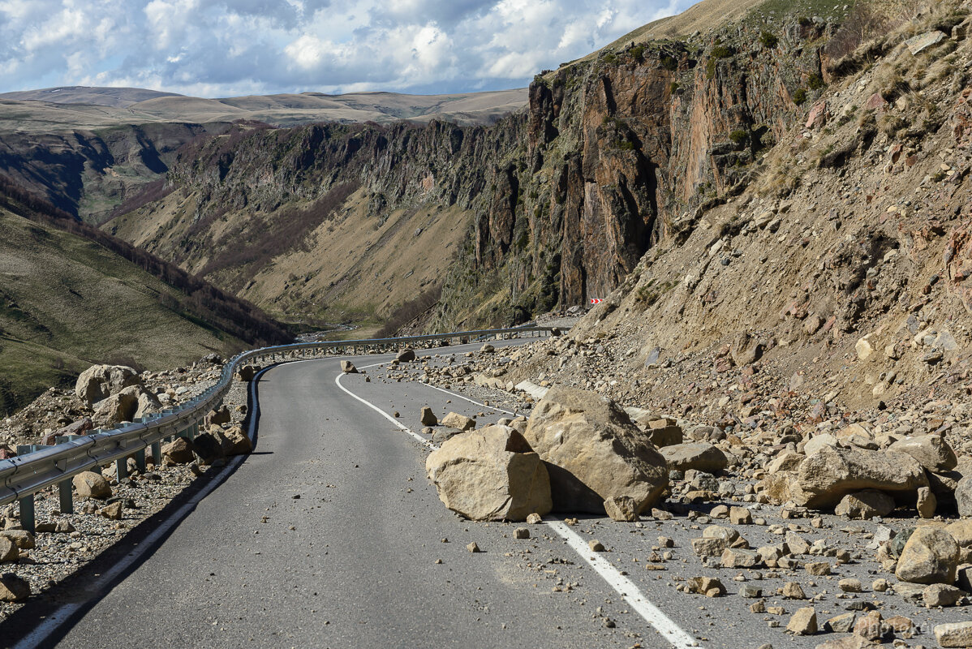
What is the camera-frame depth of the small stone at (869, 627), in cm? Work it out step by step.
Opposite edges: (871, 611), (871, 640)
Real size across the line of sight ~ 16.4 cm
Size in pixels = 640 - 611 = 29 px
Focal length ~ 770 px
Distance from the camera = focal length * real size / size in pixels = 770 * 16.4 / 29 = 435.4 cm
